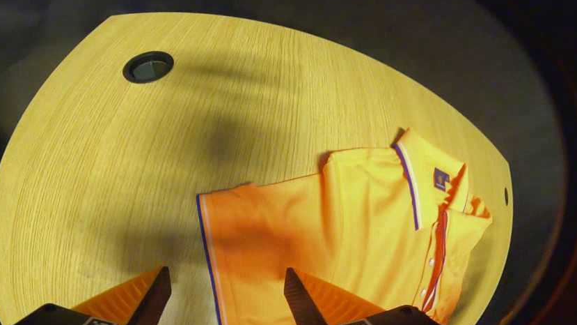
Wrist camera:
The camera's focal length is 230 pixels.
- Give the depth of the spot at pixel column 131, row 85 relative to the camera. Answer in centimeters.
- Around 17.3 cm.
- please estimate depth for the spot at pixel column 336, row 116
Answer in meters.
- Around 0.228 m.
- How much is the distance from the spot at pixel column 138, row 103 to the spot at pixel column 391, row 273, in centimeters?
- Around 31.5 cm.
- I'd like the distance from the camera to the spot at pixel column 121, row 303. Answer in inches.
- Around 2.6 in.
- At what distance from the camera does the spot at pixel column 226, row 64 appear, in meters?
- Around 0.213 m.
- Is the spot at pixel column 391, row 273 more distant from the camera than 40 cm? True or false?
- False.
